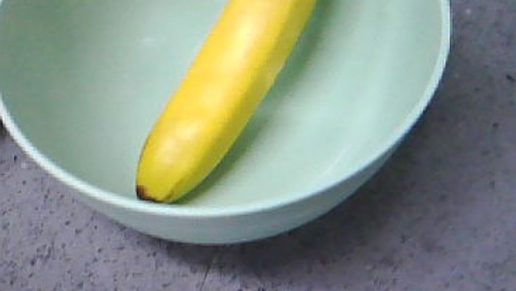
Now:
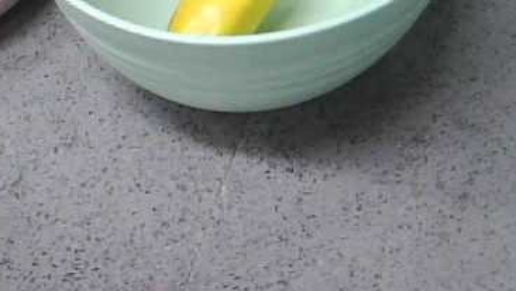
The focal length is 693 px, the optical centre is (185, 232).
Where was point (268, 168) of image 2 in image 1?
[240, 287]
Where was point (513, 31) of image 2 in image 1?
[483, 147]
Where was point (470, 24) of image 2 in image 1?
[440, 138]
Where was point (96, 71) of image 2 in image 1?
hidden
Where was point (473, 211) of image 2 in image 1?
out of view
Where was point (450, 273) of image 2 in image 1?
out of view
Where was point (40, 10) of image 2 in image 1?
hidden
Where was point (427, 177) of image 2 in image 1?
out of view
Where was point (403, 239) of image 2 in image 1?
out of view
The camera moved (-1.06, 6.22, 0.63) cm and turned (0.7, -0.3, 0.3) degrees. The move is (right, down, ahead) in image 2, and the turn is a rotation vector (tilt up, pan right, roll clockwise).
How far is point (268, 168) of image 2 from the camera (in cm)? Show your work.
In image 1: (240, 287)
Lens distortion: small
With the camera's turn undone = (240, 287) rotated by (-0.7, 0.3, -0.3) degrees = (244, 295)
Disparity in y = 295 - 168 = 127 px
Pixels from centre = 295 - 232 = 63 px
Depth = (focal length * move down - pixels from centre * move ahead) / disparity = (693 * 6.22 - 63 * 0.63) / 127 = (4310.46 - 39.69) / 127 = 4270.77 / 127 = 33.6 cm
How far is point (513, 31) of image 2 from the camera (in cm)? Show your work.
In image 1: (483, 147)
Lens distortion: small
With the camera's turn undone = (483, 147) rotated by (-0.7, 0.3, -0.3) degrees = (486, 154)
Disparity in y = 154 - 31 = 123 px
Pixels from centre = 154 - 232 = -78 px
Depth = (focal length * move down - pixels from centre * move ahead) / disparity = (693 * 6.22 - (-78) * 0.63) / 123 = (4310.46 - (-49.14)) / 123 = 4359.6 / 123 = 35.4 cm
